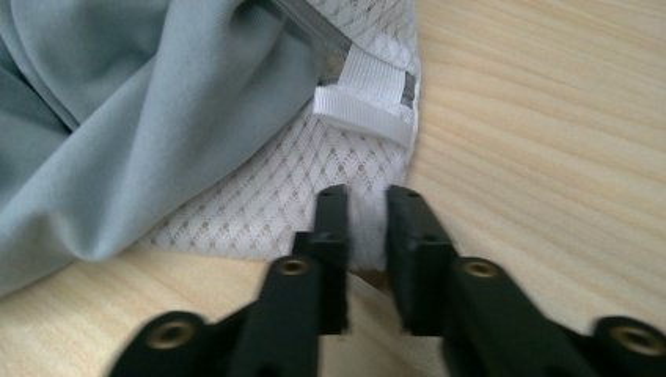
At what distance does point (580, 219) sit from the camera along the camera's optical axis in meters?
0.123

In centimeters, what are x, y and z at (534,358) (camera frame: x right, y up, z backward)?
(2.8, -2.4, -4.7)

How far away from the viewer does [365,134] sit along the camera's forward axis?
0.122 meters

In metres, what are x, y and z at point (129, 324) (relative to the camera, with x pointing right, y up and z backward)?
(-0.074, -0.050, -0.124)

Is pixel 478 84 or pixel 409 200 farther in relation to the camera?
pixel 478 84

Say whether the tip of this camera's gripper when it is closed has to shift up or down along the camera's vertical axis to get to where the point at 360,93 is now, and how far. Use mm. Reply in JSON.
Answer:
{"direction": "up", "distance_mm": 42}

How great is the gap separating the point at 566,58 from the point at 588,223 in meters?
0.080

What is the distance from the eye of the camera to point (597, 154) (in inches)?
5.26

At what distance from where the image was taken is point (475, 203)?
0.129 metres

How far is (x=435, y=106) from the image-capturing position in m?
0.149

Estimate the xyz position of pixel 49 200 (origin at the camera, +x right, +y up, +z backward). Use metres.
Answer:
(-0.077, -0.003, -0.092)

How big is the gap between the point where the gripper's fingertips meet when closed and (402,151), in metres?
0.026

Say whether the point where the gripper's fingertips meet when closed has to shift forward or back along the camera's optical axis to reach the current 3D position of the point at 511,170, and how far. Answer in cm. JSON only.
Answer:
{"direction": "forward", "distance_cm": 2.1}

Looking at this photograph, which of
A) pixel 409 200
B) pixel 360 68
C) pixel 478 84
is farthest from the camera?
pixel 478 84

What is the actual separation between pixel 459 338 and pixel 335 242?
0.101ft

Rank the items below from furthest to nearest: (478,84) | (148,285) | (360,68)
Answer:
(478,84) → (360,68) → (148,285)

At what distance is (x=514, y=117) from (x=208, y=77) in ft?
0.398

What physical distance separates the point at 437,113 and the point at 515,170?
3.9cm

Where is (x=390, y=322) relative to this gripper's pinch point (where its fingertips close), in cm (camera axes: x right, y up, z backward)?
(0.8, -3.3, 1.2)

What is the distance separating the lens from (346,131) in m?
0.123

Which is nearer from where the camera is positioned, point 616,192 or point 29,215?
point 29,215

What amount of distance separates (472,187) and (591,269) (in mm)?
47

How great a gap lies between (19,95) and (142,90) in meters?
0.057

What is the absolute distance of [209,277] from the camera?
0.111m

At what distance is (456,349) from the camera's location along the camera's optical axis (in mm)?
68

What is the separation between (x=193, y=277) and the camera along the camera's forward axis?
0.111m
